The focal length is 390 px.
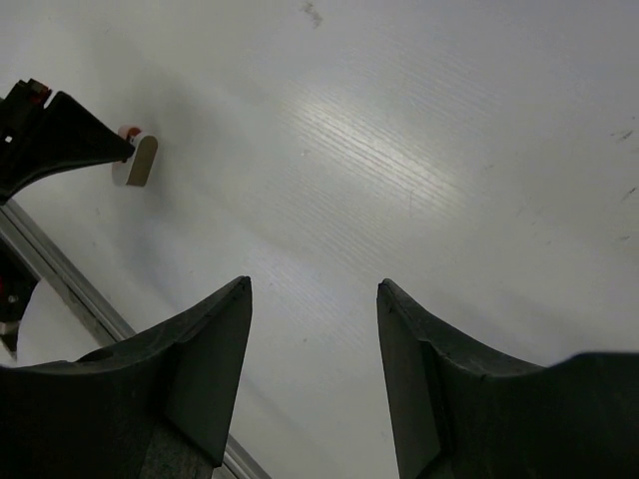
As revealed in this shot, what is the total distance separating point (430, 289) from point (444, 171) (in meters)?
0.092

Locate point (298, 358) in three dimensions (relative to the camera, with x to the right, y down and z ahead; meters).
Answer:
(-0.027, 0.111, 0.355)

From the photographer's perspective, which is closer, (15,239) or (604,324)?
(604,324)

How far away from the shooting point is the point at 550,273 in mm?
268

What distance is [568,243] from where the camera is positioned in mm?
263

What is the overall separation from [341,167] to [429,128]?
7.8 centimetres

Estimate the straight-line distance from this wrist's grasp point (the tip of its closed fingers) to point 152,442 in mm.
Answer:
86

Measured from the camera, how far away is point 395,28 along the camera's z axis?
312 mm

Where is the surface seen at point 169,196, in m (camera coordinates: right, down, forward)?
(-0.171, -0.044, 0.419)

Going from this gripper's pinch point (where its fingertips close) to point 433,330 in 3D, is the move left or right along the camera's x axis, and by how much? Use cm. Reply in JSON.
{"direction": "right", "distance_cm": 3.1}

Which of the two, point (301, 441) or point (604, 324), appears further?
point (301, 441)

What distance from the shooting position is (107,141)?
367 mm

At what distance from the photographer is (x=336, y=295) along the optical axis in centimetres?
33.7

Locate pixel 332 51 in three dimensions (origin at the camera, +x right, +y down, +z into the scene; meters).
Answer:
(0.004, -0.159, 0.335)

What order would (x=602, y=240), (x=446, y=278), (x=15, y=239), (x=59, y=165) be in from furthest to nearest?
(x=15, y=239), (x=59, y=165), (x=446, y=278), (x=602, y=240)

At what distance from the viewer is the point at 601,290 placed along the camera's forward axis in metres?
0.256

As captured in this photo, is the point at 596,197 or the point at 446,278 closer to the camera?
the point at 596,197

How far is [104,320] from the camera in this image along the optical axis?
0.472 metres

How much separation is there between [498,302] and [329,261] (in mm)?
137

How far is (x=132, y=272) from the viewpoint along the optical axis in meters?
0.447

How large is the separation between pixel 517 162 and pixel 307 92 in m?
0.185

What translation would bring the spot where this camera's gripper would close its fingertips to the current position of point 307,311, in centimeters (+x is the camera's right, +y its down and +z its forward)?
(-1.3, 4.8, 20.1)

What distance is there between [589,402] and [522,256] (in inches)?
10.57

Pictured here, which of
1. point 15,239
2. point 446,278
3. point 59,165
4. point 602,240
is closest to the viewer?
point 602,240

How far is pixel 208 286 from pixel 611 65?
1.236ft

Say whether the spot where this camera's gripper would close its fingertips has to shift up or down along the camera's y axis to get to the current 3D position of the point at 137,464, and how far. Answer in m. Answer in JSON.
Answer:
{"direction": "down", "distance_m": 0.021}

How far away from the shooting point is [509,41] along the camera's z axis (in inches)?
10.90
